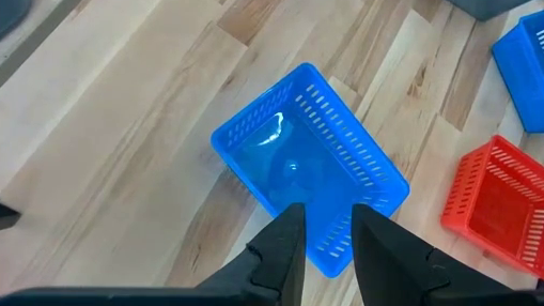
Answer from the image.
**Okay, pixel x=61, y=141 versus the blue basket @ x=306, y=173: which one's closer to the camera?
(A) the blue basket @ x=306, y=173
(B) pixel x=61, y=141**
(B)

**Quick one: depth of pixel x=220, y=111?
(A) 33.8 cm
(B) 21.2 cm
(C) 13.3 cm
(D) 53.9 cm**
(A)

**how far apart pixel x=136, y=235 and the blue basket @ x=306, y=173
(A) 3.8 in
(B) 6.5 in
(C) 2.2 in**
(B)

